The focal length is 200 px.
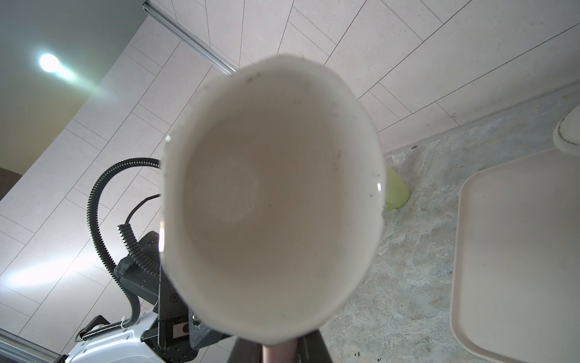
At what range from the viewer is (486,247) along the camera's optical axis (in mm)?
304

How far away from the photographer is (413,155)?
0.568 m

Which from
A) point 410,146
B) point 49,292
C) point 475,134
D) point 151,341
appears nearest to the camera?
point 151,341

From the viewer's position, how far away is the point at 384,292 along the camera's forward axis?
0.420m

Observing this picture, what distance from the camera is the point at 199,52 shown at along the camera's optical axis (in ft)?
2.463

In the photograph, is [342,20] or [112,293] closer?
[342,20]

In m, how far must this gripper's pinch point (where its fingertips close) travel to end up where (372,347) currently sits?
0.400

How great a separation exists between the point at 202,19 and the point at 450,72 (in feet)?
2.263

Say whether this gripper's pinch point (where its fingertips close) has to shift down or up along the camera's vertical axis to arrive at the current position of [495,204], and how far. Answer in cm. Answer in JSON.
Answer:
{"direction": "up", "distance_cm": 3.3}

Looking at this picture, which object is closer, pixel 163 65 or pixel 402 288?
pixel 402 288

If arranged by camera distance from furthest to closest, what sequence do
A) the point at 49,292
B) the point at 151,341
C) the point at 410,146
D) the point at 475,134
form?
the point at 49,292, the point at 410,146, the point at 475,134, the point at 151,341

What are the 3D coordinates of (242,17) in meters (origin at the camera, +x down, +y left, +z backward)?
(-0.444, 0.105, -0.551)

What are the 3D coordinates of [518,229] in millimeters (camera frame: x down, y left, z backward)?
(47, -332, -282)

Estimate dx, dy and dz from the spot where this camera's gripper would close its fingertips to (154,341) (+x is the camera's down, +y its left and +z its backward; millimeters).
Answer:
(135, 171, -178)

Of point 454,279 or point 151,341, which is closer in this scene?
point 151,341

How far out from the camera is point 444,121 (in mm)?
481

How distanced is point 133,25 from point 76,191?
552 mm

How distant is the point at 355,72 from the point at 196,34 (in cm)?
57.9

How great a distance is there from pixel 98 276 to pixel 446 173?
102.4 centimetres

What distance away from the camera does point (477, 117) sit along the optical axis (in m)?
0.436

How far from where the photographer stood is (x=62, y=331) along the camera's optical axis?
0.637 meters

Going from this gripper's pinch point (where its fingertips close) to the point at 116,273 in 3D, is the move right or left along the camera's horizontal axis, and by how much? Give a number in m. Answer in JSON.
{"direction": "left", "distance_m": 0.178}

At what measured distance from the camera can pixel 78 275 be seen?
65.2 cm

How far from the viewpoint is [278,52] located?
586 mm

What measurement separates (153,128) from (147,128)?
18 millimetres

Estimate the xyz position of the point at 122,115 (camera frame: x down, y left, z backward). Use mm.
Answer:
(-248, 546, -699)

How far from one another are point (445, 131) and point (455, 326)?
41.2cm
